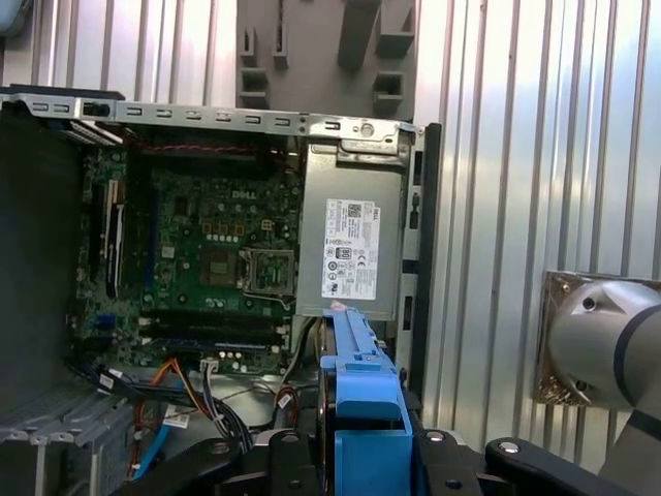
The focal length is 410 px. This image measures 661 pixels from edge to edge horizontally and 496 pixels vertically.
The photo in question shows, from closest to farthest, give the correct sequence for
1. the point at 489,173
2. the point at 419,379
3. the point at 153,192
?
the point at 419,379 < the point at 153,192 < the point at 489,173

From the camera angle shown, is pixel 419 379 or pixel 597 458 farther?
pixel 597 458

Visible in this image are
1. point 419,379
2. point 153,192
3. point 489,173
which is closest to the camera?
point 419,379

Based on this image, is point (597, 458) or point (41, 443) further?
point (597, 458)

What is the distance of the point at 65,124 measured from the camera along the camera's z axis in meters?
0.330

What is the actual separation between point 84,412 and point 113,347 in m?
0.095

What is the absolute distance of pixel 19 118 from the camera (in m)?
0.331

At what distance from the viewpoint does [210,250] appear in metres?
0.459

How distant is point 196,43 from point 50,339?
362mm

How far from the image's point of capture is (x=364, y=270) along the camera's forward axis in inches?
12.74

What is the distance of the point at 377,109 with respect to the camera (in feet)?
1.516

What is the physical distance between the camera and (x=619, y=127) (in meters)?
0.493

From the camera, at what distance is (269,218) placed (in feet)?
1.511

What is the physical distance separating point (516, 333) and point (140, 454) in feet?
1.432

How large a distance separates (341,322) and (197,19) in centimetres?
44.6

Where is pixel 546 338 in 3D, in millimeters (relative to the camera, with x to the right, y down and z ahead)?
(259, 100, 483)

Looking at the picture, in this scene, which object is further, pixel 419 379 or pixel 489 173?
pixel 489 173

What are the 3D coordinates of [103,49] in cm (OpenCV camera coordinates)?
(-26.3, -24.0, 47.3)

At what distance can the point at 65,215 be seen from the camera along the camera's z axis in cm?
42.8

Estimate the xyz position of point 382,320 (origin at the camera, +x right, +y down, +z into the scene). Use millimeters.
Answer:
(43, 53, 329)

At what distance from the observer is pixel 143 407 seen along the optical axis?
408 mm

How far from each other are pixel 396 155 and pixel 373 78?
0.207 meters

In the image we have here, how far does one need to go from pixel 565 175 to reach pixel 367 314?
0.338 m
